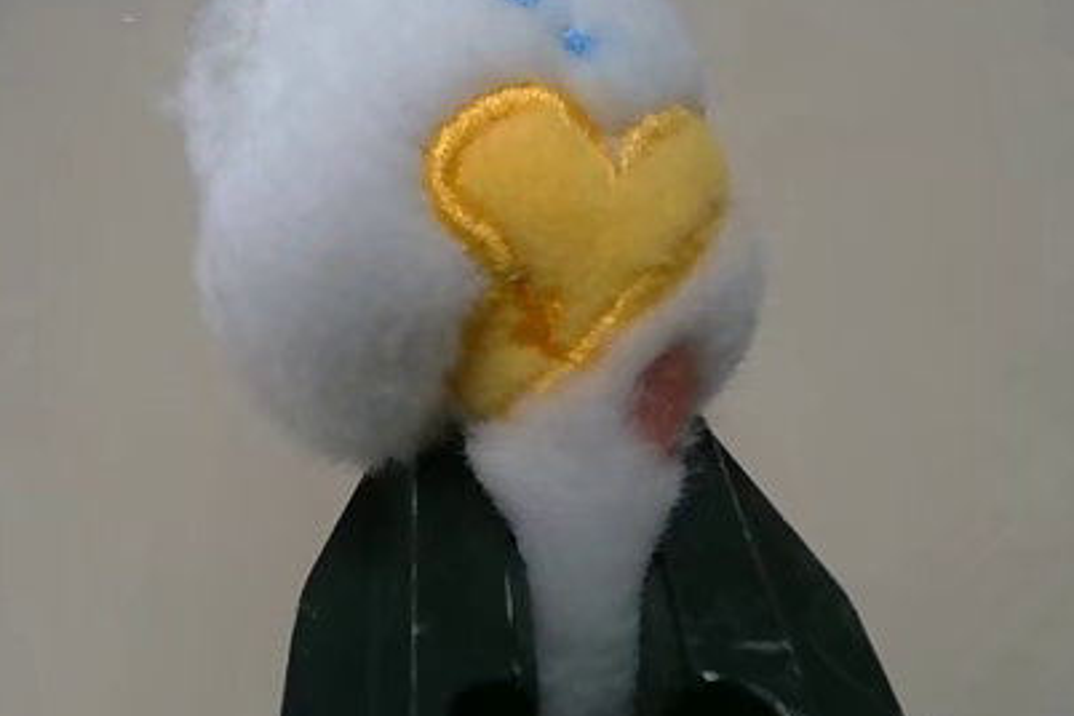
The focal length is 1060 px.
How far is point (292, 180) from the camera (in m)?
0.07
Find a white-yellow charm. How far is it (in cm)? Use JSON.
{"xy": [468, 172], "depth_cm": 6.6}
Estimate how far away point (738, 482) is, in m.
0.07
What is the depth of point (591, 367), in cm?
6.6
